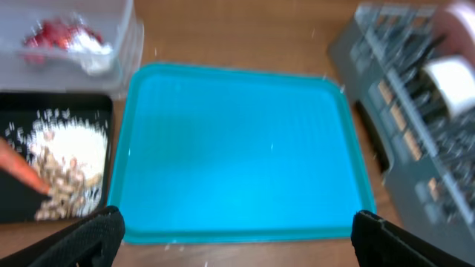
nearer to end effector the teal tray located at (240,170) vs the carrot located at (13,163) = The teal tray
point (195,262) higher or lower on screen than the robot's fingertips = Lower
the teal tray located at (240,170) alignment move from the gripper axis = 0.3 cm to the right; 15.4 cm down
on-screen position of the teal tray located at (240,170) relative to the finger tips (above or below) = Above
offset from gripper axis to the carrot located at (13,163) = 29.6 cm to the left; 10.1 cm down
